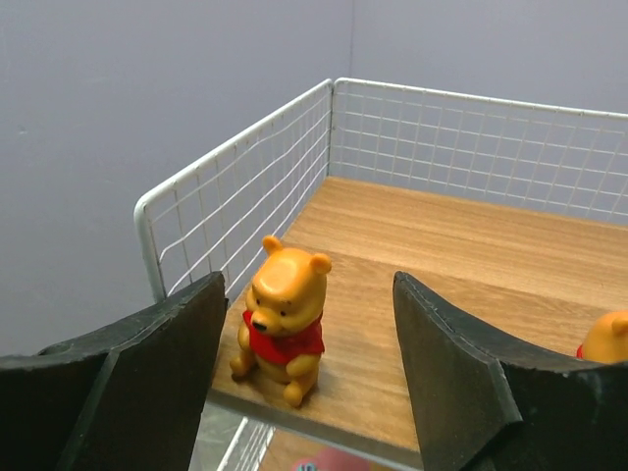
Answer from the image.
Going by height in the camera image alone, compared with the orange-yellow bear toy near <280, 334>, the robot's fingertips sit higher.
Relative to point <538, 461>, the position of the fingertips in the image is higher.
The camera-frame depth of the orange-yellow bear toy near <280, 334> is 11.4 centimeters.
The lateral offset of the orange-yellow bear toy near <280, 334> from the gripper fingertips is 0.7 centimeters to the left.
